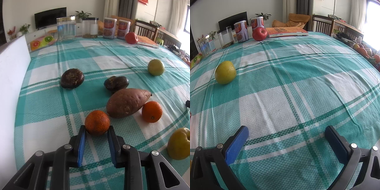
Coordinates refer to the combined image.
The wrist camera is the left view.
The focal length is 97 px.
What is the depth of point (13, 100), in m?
0.131
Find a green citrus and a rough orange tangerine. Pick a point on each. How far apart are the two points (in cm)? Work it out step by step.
Green citrus: at (156, 67), depth ≈ 20.4 cm
Rough orange tangerine: at (97, 122), depth ≈ 10.4 cm
Gap in the image plane ≈ 19.3 cm
Depth gap = 20.4 - 10.4 = 10.0 cm
Total distance = √(gap in the image plane² + depth gap²) = √(19.3² + 10.0²) = 21.7 cm
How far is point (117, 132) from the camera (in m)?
0.129
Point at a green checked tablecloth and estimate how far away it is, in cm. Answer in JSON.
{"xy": [81, 56], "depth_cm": 26.0}
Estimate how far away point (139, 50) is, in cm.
34.9
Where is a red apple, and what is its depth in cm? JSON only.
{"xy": [131, 38], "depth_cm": 36.6}
